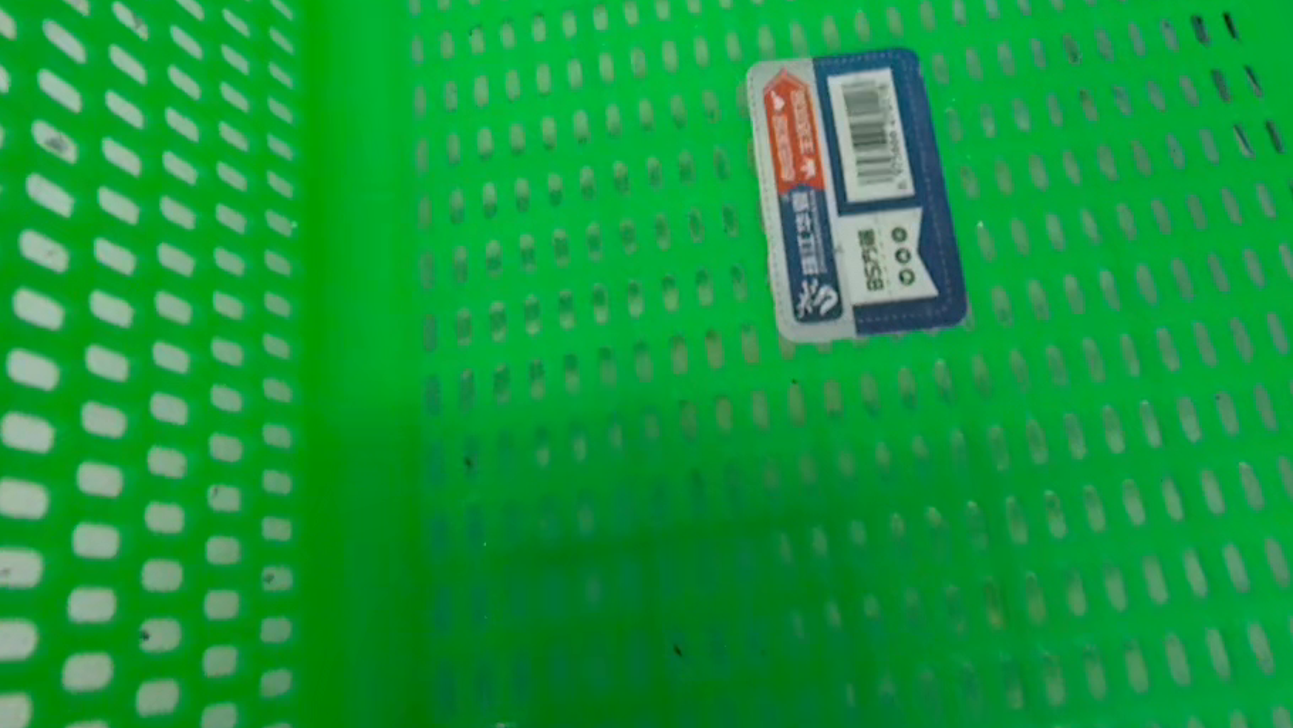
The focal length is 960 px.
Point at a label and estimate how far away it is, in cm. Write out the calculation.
Pixel: (839, 114)
Opposite edges: (837, 56), (874, 335)
Apparent span = sqrt((874 - 837)^2 + (335 - 56)^2) = 281 px
True span ≈ 5.7 cm
Depth = focal length * true span / apparent span = 960 * 5.7 / 281 = 19.5 cm
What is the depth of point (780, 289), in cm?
18.9
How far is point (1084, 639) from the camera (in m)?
0.167
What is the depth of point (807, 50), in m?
0.206
